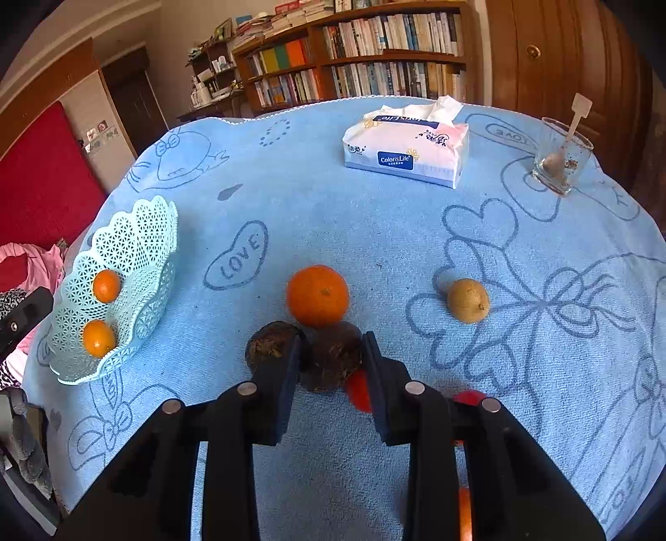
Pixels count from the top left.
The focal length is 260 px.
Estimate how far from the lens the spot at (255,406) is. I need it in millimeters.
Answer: It's about 73 mm away.
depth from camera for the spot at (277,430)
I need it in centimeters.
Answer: Its depth is about 6.7 cm.
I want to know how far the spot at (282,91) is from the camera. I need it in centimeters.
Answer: Looks like 143.3 cm.
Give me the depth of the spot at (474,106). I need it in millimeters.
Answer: 321 mm from the camera.
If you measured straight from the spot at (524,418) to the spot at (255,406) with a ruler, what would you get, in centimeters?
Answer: The distance is about 14.4 cm.
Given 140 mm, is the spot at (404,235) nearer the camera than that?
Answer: no
